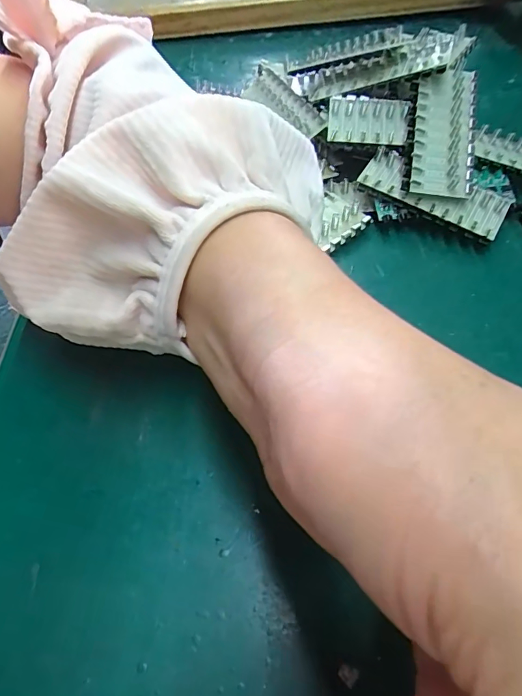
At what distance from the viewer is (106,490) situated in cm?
17.4

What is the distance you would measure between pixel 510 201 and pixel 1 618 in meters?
0.305

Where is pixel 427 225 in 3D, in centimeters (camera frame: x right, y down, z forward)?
(9.3, -6.8, 24.5)

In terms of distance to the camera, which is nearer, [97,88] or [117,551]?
[117,551]

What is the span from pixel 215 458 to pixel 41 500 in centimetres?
6.9

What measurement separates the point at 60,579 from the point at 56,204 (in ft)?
0.438

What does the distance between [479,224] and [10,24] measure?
0.241 meters

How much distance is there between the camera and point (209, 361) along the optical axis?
141mm

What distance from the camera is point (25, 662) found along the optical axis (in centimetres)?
14.0

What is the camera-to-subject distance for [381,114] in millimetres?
261

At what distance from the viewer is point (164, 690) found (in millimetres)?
135

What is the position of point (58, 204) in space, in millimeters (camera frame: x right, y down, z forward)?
(-74, -52, 161)

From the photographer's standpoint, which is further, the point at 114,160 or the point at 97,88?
the point at 97,88

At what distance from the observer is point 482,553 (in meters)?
0.063

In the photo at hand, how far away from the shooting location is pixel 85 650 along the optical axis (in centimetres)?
14.1

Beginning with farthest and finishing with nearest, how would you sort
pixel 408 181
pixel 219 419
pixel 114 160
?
pixel 408 181 → pixel 219 419 → pixel 114 160

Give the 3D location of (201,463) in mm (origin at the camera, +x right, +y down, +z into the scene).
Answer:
(-24, 46, 176)

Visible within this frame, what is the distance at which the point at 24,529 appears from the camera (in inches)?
6.53

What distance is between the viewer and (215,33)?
0.433 meters

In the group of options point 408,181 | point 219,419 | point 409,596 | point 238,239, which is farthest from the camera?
point 408,181

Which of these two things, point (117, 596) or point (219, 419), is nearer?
point (117, 596)
